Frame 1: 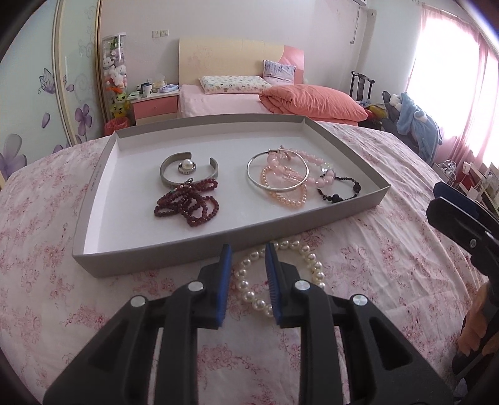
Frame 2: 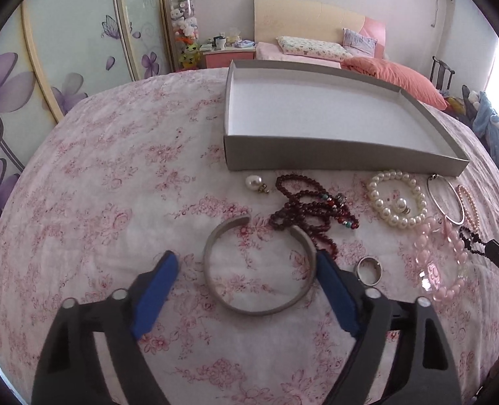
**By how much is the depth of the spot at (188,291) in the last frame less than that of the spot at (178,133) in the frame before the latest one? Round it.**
0.15 meters

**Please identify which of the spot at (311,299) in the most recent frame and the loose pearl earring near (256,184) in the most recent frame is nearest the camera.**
the spot at (311,299) in the most recent frame

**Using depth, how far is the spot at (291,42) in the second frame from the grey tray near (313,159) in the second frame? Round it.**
1.79 meters

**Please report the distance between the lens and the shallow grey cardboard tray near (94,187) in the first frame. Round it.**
0.14 meters

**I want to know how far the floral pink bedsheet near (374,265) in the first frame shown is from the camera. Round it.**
0.15 meters

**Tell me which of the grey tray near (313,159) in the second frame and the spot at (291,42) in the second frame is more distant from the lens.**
the spot at (291,42) in the second frame

